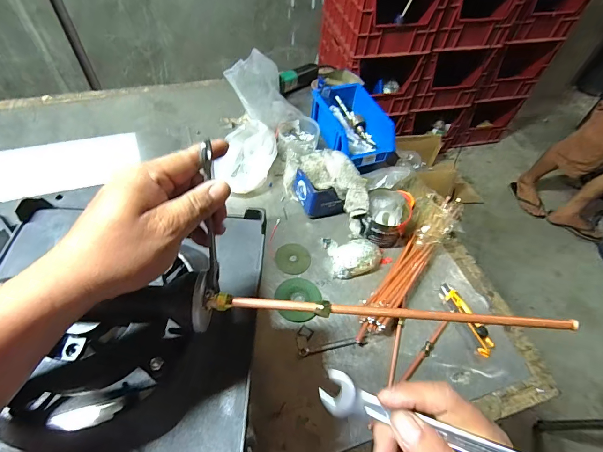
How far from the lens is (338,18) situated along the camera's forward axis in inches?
65.24

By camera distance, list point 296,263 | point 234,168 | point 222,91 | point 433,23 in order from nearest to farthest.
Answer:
point 296,263 < point 234,168 < point 222,91 < point 433,23

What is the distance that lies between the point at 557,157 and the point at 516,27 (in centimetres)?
65.4

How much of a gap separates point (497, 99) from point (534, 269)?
41.03 inches

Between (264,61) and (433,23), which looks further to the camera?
(433,23)

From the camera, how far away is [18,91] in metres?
1.630

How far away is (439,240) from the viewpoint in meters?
0.769

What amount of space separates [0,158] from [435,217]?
833 millimetres

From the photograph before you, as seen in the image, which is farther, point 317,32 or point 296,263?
point 317,32

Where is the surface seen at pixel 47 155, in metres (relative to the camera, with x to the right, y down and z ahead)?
(-0.402, -0.112, 0.516)

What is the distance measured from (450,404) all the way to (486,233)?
5.715ft

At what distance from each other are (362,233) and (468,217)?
49.76 inches

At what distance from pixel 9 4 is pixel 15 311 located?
1905 mm

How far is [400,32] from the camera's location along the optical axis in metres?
1.488

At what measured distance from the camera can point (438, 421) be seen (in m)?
0.219

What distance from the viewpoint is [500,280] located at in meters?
1.694

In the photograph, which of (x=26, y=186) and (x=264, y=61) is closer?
(x=26, y=186)

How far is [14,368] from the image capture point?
20.2 centimetres

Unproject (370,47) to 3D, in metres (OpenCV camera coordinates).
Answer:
(0.305, -0.797, 1.497)

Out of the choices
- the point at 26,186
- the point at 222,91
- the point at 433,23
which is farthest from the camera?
the point at 433,23

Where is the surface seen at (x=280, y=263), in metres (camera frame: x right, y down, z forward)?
(-0.048, 0.085, 0.756)

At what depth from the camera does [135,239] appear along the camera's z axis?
0.672ft

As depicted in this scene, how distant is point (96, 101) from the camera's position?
1051mm
